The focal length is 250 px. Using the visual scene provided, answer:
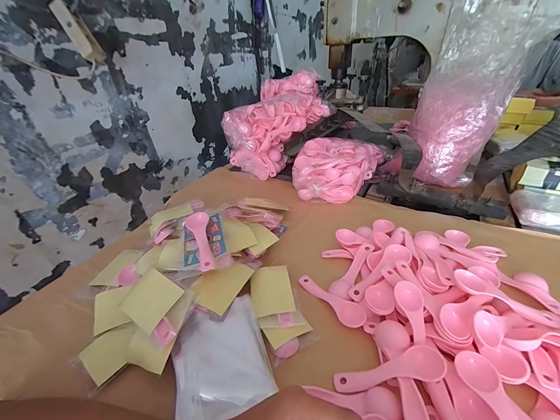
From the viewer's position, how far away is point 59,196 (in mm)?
789

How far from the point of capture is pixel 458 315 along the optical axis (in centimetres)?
28.0

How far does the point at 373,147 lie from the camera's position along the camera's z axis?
2.128 feet

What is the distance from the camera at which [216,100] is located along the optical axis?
120.4cm

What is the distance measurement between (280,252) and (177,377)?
0.757ft

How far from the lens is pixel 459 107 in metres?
0.521

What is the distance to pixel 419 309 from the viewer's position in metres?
0.288

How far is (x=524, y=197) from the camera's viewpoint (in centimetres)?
48.4

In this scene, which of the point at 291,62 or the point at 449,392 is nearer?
the point at 449,392

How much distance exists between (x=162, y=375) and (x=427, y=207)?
589mm

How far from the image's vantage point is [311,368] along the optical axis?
11.16 inches

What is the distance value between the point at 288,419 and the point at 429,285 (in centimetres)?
24.9

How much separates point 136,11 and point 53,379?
103.6 centimetres

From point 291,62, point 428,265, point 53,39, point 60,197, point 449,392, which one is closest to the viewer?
point 449,392

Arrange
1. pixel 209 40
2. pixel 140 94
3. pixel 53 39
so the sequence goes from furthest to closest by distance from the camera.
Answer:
pixel 209 40 > pixel 140 94 > pixel 53 39

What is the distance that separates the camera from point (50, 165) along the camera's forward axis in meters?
0.744

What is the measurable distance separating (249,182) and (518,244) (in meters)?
0.555

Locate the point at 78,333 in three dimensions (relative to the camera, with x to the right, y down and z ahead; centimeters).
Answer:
(-27.8, 17.0, 33.9)

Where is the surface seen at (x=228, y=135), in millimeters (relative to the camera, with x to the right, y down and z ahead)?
(-135, -195, 641)

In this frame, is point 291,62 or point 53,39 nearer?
point 53,39

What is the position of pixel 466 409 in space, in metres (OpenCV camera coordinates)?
(0.176, 0.188, 0.231)

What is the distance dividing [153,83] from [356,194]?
87.9cm
